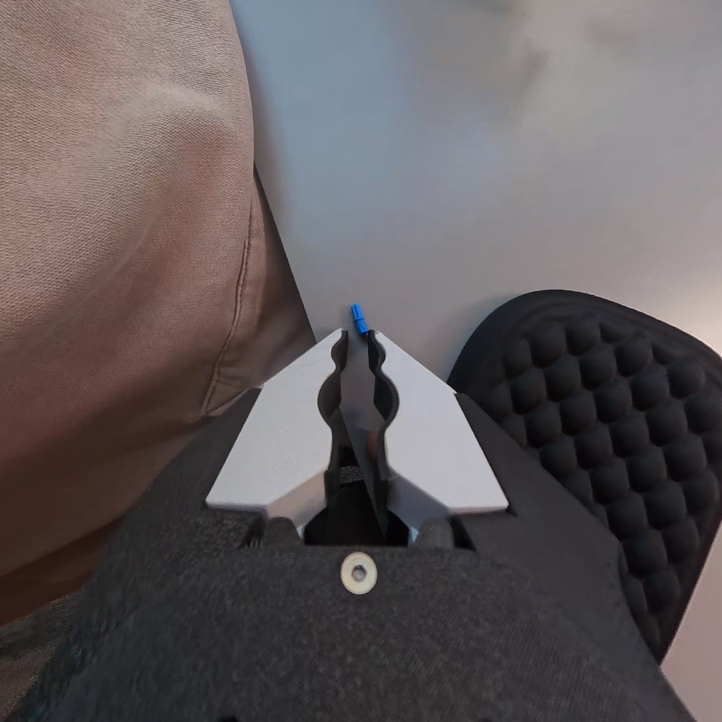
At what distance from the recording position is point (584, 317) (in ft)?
0.44

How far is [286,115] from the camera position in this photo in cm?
16.3

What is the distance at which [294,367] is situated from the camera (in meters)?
0.10

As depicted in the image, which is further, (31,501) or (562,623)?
(31,501)

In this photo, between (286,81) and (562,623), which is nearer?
(562,623)

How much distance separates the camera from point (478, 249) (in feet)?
0.51

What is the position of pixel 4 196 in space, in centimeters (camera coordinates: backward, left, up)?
(-8.2, 9.6, 4.4)

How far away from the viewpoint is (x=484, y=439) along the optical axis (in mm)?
79

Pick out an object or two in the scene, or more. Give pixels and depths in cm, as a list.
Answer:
- small blue pin (358, 319): 15.2 cm

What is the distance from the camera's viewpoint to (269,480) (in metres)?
0.07

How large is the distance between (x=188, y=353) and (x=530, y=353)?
154 millimetres

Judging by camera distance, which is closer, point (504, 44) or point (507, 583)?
point (507, 583)

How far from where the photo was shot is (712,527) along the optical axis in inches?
5.04

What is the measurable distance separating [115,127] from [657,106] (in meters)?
0.24

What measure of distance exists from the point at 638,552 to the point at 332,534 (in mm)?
134

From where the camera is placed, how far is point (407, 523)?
7.5cm

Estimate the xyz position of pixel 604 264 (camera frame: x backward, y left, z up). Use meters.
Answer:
(-0.152, -0.122, 0.049)

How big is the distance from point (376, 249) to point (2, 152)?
0.13 meters
